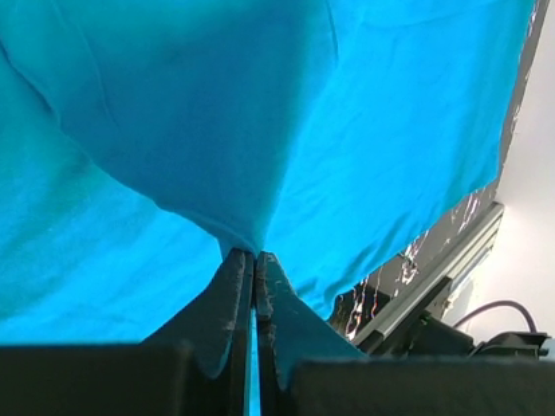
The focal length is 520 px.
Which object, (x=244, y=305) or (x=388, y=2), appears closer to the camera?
(x=244, y=305)

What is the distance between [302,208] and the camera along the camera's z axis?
1.064ft

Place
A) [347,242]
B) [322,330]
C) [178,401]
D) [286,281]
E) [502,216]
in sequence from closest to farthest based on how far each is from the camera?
[178,401]
[322,330]
[286,281]
[347,242]
[502,216]

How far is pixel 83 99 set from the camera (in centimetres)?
17.3

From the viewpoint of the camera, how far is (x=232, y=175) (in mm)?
166

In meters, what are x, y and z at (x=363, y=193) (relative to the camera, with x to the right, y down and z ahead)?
(0.064, -0.011, 0.389)

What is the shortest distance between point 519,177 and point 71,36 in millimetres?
745

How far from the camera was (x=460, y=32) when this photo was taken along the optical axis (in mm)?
423

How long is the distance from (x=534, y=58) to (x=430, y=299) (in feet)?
1.147

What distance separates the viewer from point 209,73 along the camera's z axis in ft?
0.622

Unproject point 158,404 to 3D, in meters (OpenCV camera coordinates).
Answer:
(-0.007, 0.012, 0.033)

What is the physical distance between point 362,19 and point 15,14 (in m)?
0.200

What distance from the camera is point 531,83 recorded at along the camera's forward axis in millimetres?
707

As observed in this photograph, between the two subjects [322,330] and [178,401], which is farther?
[322,330]

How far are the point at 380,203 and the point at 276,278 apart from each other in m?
0.314

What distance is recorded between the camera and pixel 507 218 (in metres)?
0.820

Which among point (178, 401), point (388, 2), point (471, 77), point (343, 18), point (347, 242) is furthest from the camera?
point (471, 77)

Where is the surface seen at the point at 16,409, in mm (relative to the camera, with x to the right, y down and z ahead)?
(-16, 12, 31)

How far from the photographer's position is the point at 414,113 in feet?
1.344

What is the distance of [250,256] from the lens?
132 millimetres

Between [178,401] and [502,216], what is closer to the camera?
[178,401]

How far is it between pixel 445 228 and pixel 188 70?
48.0 centimetres

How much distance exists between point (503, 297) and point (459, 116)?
49.2 centimetres
